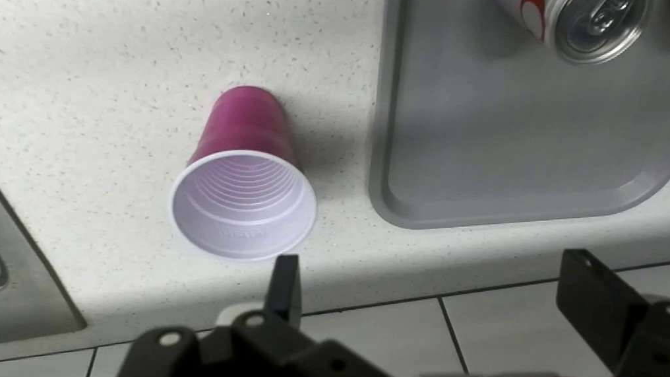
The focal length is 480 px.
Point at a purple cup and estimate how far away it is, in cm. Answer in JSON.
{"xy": [243, 205], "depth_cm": 35.1}
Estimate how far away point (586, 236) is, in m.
0.542
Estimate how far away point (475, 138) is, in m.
0.433
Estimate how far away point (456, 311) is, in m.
0.564
